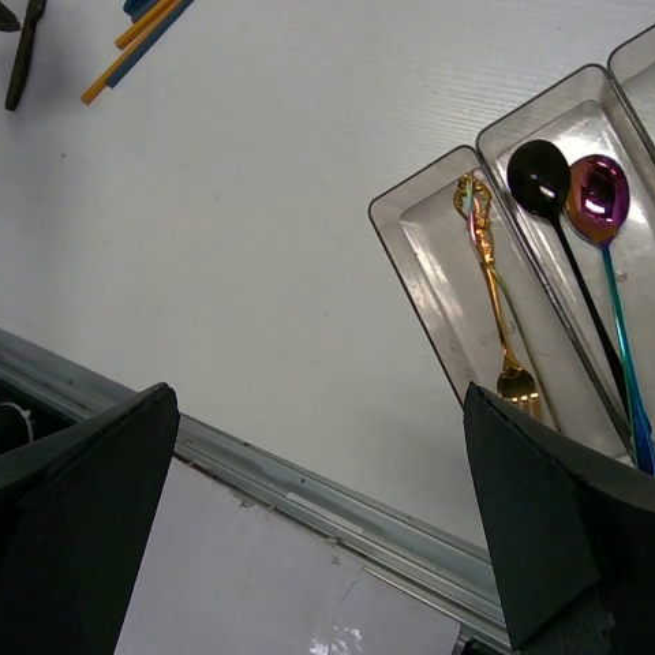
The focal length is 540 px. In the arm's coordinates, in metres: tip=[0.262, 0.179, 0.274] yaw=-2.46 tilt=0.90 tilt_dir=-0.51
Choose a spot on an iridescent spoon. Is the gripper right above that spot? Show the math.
Iridescent spoon: at (598, 180)
Spot straight below the gripper: (488, 335)
Offset right in the picture ~ 0.069 m
Offset up in the picture ~ 0.101 m
Picture right, in the arm's axes = (cos(yaw), sin(yaw)) = (cos(-2.46), sin(-2.46)) = (-0.777, -0.630)
Picture up, in the arm's axes = (-sin(yaw), cos(yaw)) = (0.630, -0.777)
Move = offset right * picture right + offset up * picture up = 0.069 * (-0.777, -0.630) + 0.101 * (0.630, -0.777) = (0.010, -0.122) m
Goal = tip + move = (0.262, 0.179) + (0.010, -0.122) = (0.272, 0.057) m
Distance to move = sqrt(0.010**2 + (-0.122)**2) = 0.122 m
Lined up (within 0.02 m)? 0.122 >= 0.02, so no
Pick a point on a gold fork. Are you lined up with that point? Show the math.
Gold fork: at (493, 294)
Spot straight below the gripper: (488, 335)
Offset right in the picture ~ 0.003 m
Offset up in the picture ~ 0.029 m
Picture right, in the arm's axes = (cos(yaw), sin(yaw)) = (cos(-2.46), sin(-2.46)) = (-0.777, -0.630)
Picture up, in the arm's axes = (-sin(yaw), cos(yaw)) = (0.630, -0.777)
Move = offset right * picture right + offset up * picture up = 0.003 * (-0.777, -0.630) + 0.029 * (0.630, -0.777) = (0.016, -0.024) m
Goal = tip + move = (0.262, 0.179) + (0.016, -0.024) = (0.278, 0.155) m
Distance to move = sqrt(0.016**2 + (-0.024)**2) = 0.029 m
Lined up (within 0.02 m)? 0.029 >= 0.02, so no
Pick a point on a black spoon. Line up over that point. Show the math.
Black spoon: at (541, 179)
Spot straight below the gripper: (488, 335)
Offset right in the picture ~ 0.034 m
Offset up in the picture ~ 0.106 m
Picture right, in the arm's axes = (cos(yaw), sin(yaw)) = (cos(-2.46), sin(-2.46)) = (-0.777, -0.630)
Picture up, in the arm's axes = (-sin(yaw), cos(yaw)) = (0.630, -0.777)
Move = offset right * picture right + offset up * picture up = 0.034 * (-0.777, -0.630) + 0.106 * (0.630, -0.777) = (0.040, -0.104) m
Goal = tip + move = (0.262, 0.179) + (0.040, -0.104) = (0.302, 0.075) m
Distance to move = sqrt(0.040**2 + (-0.104)**2) = 0.111 m
Lined up before the move (within 0.02 m)? 0.111 >= 0.02, so no
